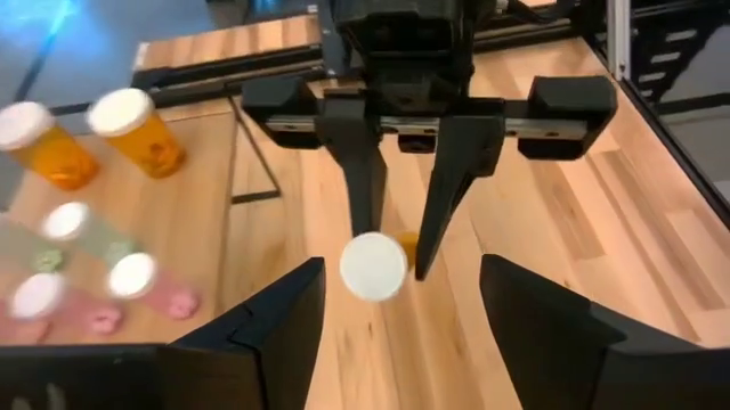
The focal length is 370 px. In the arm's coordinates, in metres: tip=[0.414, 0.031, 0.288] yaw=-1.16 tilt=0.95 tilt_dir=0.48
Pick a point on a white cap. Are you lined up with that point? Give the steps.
White cap: pixel (373, 260)
Where the gripper would land, going straight down: (409, 400)
Offset right in the picture ≈ -0.011 m
Offset up in the picture ≈ 0.018 m
Picture right, in the arm's axes = (cos(yaw), sin(yaw)) = (cos(-1.16), sin(-1.16)) = (0.399, -0.917)
Picture up, in the arm's axes = (-sin(yaw), cos(yaw)) = (0.917, 0.399)
Move = offset right · picture right + offset up · picture up = -0.011 · (0.399, -0.917) + 0.018 · (0.917, 0.399) = (0.012, 0.017) m
Goal = tip + move = (0.414, 0.031) + (0.012, 0.017) = (0.426, 0.048) m
Length of the move = √(0.012² + 0.017²) = 0.021 m
Lined up (within 0.02 m)? 0.021 ≥ 0.02, so no
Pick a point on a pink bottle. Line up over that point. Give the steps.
Pink bottle: pixel (138, 283)
Where the gripper would land, going straight down: (409, 400)
Offset right in the picture ≈ -0.148 m
Offset up in the picture ≈ 0.035 m
Picture right, in the arm's axes = (cos(yaw), sin(yaw)) = (cos(-1.16), sin(-1.16)) = (0.399, -0.917)
Picture up, in the arm's axes = (-sin(yaw), cos(yaw)) = (0.917, 0.399)
Move = offset right · picture right + offset up · picture up = -0.148 · (0.399, -0.917) + 0.035 · (0.917, 0.399) = (-0.027, 0.150) m
Goal = tip + move = (0.414, 0.031) + (-0.027, 0.150) = (0.387, 0.181) m
Length of the move = √((-0.027)² + 0.150²) = 0.152 m
Lined up already (within 0.02 m)? 0.152 ≥ 0.02, so no
